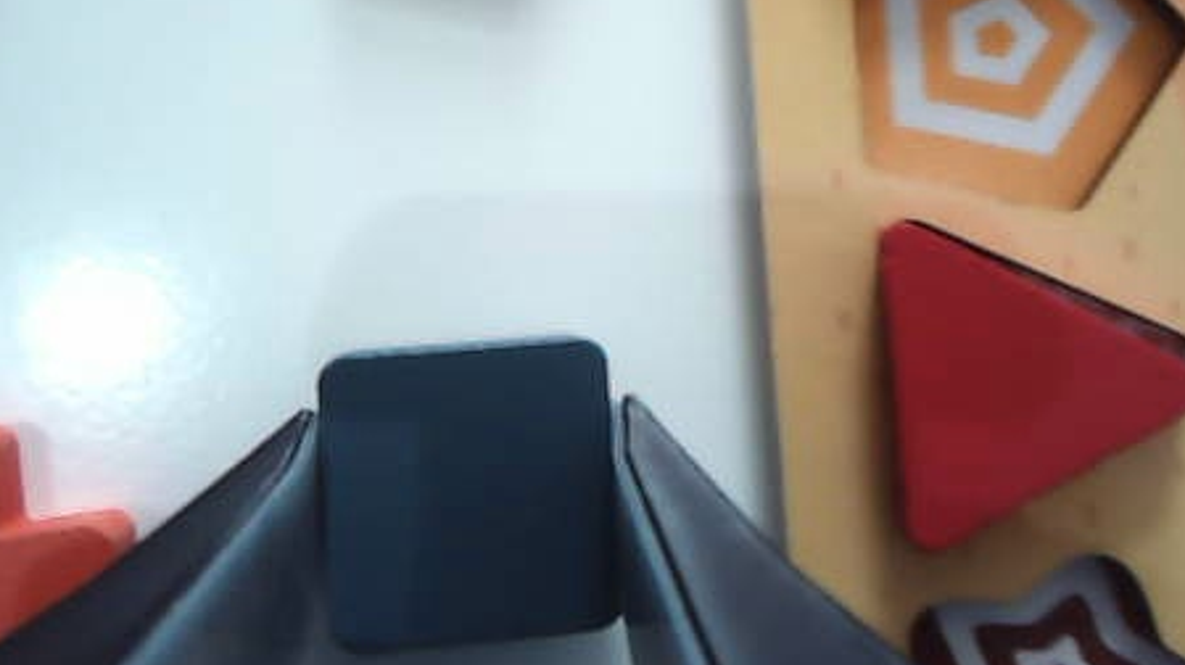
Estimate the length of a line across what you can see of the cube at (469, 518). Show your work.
Physical size ≈ 2.9 cm
Opposite edges: (457, 345), (479, 643)
Size in pixels = √((479 - 457)² + (643 - 345)²) = 299 px
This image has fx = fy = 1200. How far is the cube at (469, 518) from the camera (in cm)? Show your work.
Distance = focal length × physical size / size in pixels = 1200 × 2.9 / 299 = 11.6 cm
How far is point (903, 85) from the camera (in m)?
0.15
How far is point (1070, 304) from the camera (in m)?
0.14
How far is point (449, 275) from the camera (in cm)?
15.2
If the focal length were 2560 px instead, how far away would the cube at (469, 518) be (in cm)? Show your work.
Distance = focal length × physical size / size in pixels = 2560 × 2.9 / 299 = 24.8 cm
